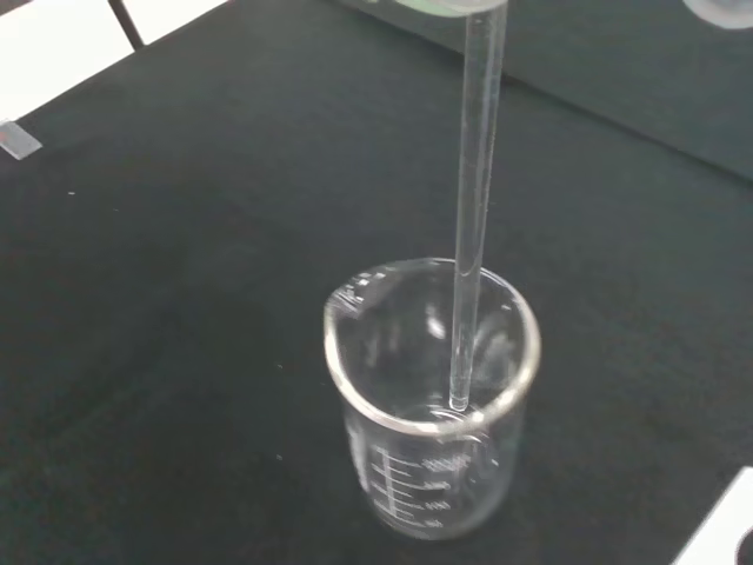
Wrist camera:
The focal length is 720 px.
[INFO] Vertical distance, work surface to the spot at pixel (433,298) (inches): 3
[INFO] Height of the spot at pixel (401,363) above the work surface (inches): 2
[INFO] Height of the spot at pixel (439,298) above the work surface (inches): 3
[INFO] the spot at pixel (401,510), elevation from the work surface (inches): 1
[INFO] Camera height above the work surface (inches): 11
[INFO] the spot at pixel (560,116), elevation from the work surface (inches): 0
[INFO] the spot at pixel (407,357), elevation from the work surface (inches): 2
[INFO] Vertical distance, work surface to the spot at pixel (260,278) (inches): 0
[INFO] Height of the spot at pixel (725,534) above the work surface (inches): 3
